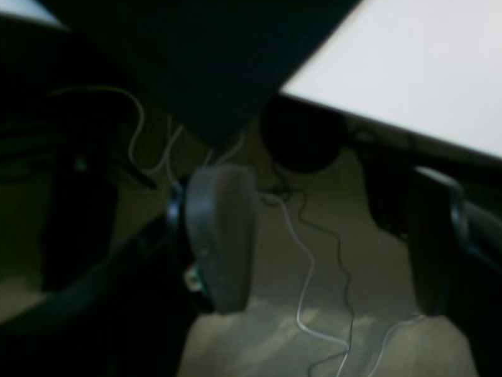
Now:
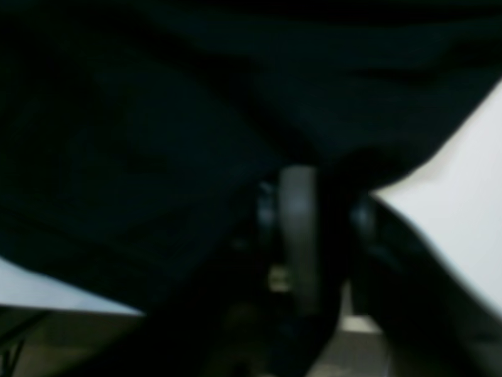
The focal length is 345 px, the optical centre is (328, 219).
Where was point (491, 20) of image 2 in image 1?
out of view
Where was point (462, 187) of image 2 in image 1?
[410, 9]
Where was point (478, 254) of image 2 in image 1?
[414, 64]
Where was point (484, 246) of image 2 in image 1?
[419, 58]
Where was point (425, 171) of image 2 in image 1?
out of view
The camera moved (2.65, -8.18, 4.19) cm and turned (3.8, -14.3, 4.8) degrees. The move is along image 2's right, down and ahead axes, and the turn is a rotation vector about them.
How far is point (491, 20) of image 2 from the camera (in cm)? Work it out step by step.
Match in image 1: out of view, so can't triangulate
Estimated depth ≈ 9.3 cm
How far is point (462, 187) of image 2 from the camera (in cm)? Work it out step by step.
Match in image 1: (410, 9)
Lens distortion: small
Corrected for the turn = (410, 9) rotated by (-3.8, 14.3, -4.8) degrees = (485, 12)
Parallax in y = 12 - 187 = -175 px
Pixels from centre = 12 - 219 = -207 px
Depth = (focal length × move down - pixels from centre × move ahead) / parallax = (345 × (-8.18) - (-207) × 4.19) / (-175) = (-2822.1 - (-867.33)) / (-175) = -1954.77 / (-175) = 11.2 cm
